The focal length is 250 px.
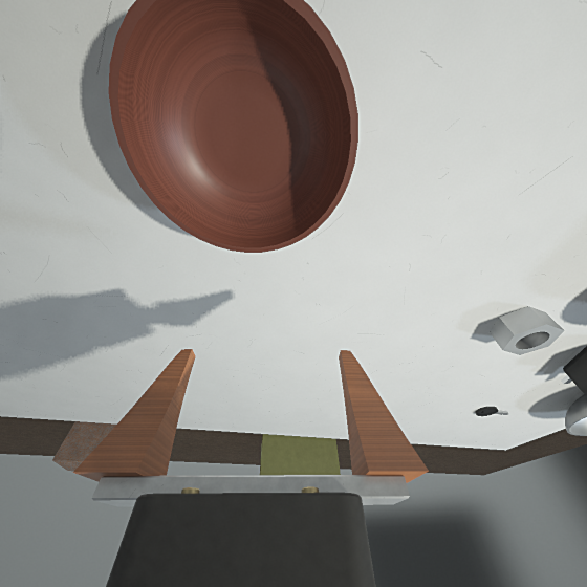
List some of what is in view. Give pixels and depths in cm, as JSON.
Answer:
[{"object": "bowl", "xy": [235, 117], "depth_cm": 11.4}, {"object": "key", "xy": [490, 411], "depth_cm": 35.4}, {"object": "nut", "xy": [523, 326], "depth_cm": 20.3}]

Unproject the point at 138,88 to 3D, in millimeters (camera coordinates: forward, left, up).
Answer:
(93, 58, 77)

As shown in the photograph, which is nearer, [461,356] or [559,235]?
[559,235]

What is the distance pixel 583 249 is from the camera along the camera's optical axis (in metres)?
0.171

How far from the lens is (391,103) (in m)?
0.114

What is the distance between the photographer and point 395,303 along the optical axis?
20.5cm

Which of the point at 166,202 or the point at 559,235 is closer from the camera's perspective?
the point at 166,202

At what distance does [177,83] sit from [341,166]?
7.5 centimetres

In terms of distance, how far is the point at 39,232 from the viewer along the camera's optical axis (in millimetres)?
156

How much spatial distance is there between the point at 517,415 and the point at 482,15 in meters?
0.489

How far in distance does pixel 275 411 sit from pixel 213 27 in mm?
374

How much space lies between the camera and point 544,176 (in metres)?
0.138

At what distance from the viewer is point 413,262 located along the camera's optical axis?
0.579 feet

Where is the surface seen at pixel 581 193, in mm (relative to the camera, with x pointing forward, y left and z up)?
(144, -169, 59)

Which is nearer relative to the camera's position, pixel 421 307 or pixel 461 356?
pixel 421 307

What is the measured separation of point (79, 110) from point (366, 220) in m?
0.156

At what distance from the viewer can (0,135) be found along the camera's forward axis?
0.396ft

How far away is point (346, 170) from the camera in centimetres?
10.6
